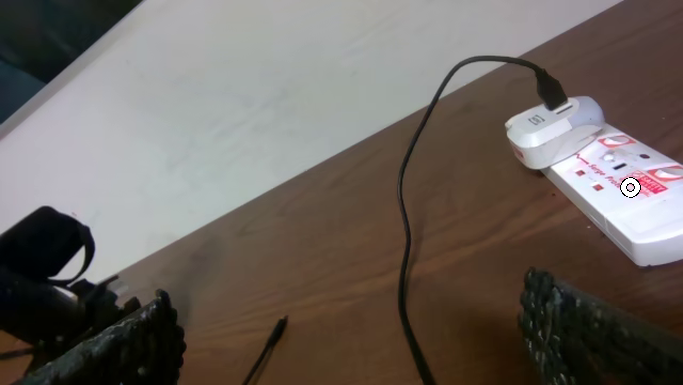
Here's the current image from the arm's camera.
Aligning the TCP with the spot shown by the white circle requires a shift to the right.
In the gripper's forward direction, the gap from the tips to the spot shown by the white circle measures 5.7 in.
